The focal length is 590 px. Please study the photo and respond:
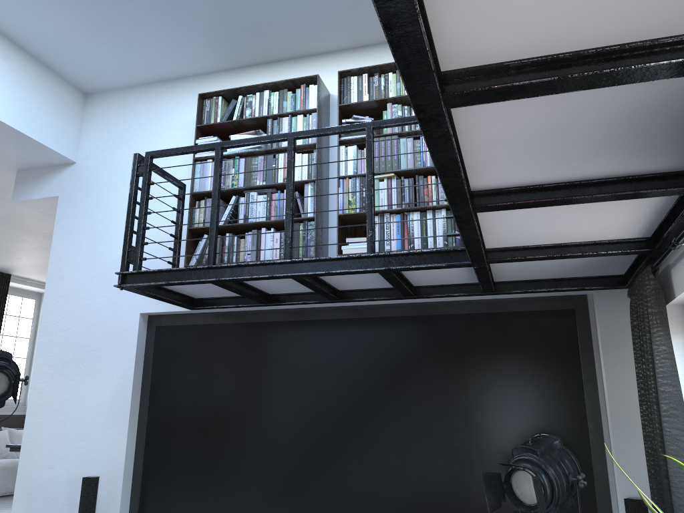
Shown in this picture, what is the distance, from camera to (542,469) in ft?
9.30

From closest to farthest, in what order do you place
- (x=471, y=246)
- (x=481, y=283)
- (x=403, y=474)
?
(x=471, y=246) < (x=481, y=283) < (x=403, y=474)

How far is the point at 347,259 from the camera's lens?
3.37m

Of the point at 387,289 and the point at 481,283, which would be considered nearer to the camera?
the point at 481,283

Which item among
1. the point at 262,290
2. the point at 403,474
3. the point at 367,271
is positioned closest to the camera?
the point at 367,271

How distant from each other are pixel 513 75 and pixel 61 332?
4.56 m

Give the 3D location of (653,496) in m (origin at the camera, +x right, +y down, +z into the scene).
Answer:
(1.65, 1.40, 3.14)

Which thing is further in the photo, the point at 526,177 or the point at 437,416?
the point at 437,416

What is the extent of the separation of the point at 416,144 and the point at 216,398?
2.40 metres

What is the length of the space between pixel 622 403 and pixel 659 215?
1.52 m

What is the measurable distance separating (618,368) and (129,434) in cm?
349

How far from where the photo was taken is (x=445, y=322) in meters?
4.14

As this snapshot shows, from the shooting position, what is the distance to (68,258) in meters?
5.10

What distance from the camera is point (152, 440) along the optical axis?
453 centimetres

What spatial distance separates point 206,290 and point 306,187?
103 centimetres

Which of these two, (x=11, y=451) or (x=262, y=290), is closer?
(x=262, y=290)

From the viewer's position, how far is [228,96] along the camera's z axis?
4838mm

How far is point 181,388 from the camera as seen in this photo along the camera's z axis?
4.58m

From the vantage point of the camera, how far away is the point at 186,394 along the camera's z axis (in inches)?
179

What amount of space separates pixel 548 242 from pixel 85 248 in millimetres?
3853

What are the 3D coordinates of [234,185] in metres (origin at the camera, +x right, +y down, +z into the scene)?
(-0.81, -0.36, 4.49)

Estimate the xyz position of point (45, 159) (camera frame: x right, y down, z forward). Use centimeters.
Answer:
(-266, -65, 532)

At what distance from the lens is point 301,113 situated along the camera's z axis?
4.52m
